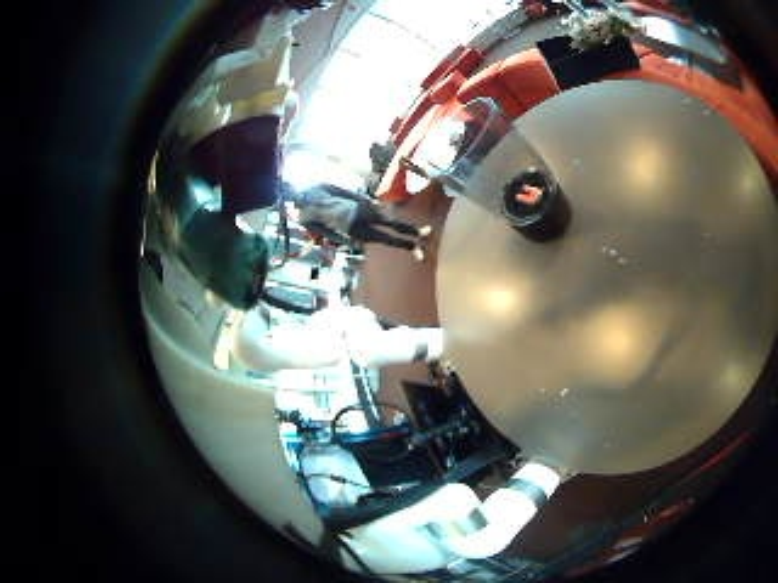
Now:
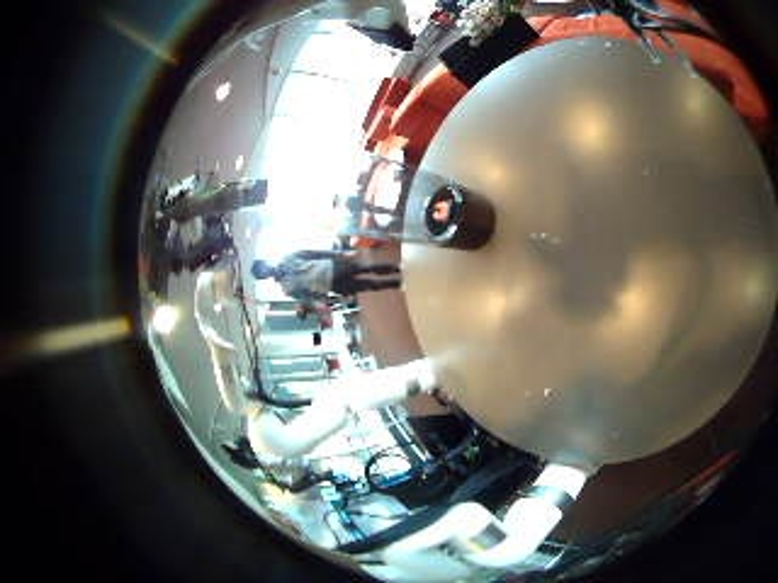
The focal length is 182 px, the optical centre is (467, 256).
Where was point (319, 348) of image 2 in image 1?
[314, 283]
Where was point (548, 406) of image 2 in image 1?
[554, 405]
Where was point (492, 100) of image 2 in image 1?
[589, 112]
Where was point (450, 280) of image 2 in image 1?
[497, 262]
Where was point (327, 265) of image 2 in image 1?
[350, 207]
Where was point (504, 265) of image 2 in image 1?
[561, 267]
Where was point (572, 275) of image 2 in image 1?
[621, 297]
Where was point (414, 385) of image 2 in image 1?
[423, 350]
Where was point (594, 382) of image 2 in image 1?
[605, 394]
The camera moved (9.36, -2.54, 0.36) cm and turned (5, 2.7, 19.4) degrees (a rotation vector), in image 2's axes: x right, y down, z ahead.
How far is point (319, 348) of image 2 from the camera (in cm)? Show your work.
Same point in image 1: (314, 283)
Lens distortion: too large to triangulate
Depth ≈ 297.3 cm
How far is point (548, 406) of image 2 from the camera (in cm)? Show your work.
Same point in image 1: (554, 405)
Lens distortion: too large to triangulate
Depth ≈ 22.6 cm
